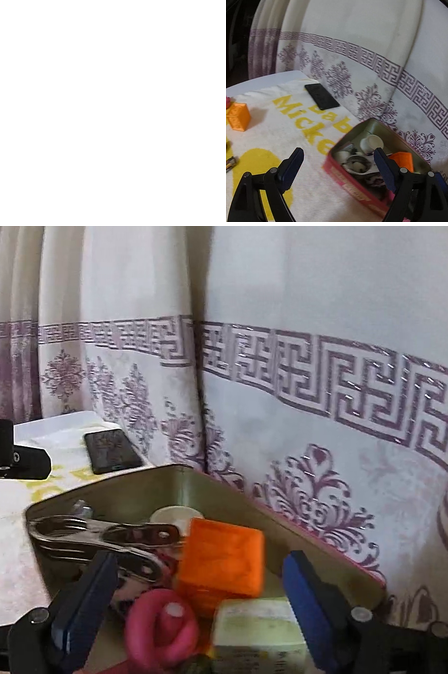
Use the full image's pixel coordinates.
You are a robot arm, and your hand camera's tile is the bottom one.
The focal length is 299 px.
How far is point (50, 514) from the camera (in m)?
0.243
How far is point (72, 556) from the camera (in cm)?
18.8
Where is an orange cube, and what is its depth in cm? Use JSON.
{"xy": [222, 566], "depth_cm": 18.5}
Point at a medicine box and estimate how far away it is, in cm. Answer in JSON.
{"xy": [257, 647], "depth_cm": 13.0}
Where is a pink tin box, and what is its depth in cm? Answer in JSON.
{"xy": [176, 479], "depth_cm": 32.0}
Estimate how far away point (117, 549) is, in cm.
18.3
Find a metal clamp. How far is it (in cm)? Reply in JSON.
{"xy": [104, 542], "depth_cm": 19.2}
